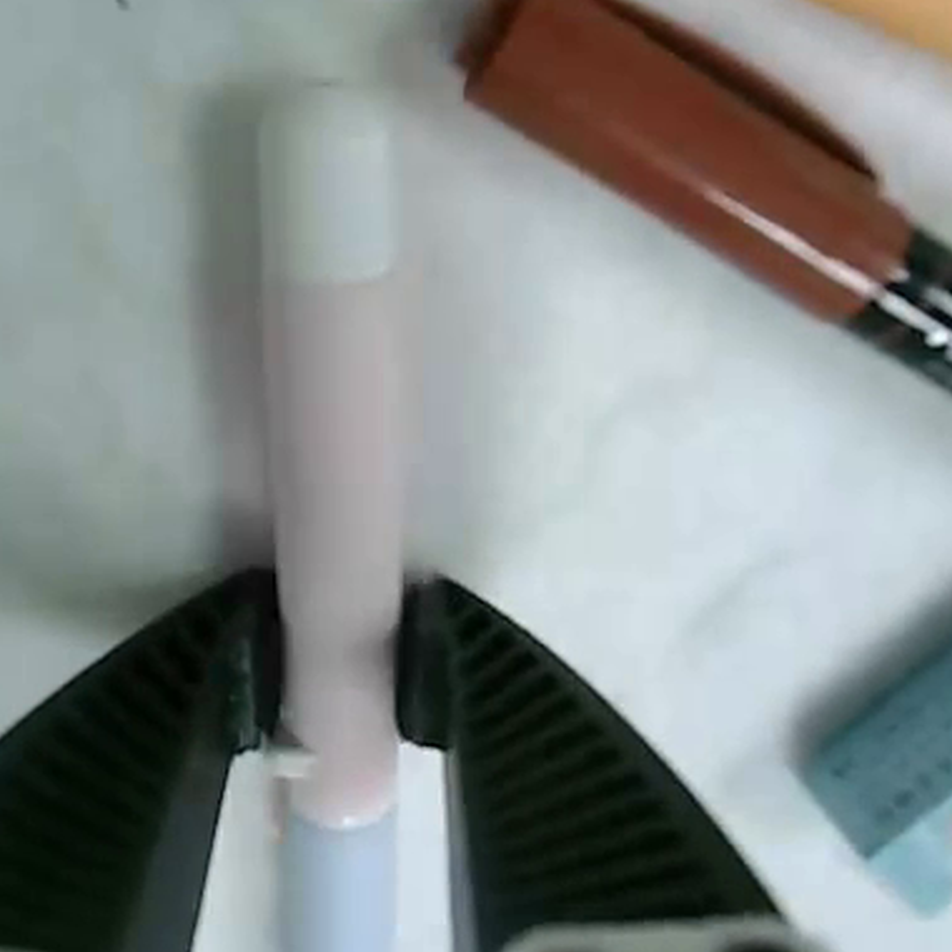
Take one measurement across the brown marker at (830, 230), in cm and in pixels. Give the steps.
True size ≈ 1.7 cm
Edges: (790, 296), (871, 166)
Size in pixels = √((871 − 790)² + (296 − 166)²) = 153 px
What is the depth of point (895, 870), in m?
0.142
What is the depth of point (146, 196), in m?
0.114
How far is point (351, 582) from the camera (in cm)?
12.1
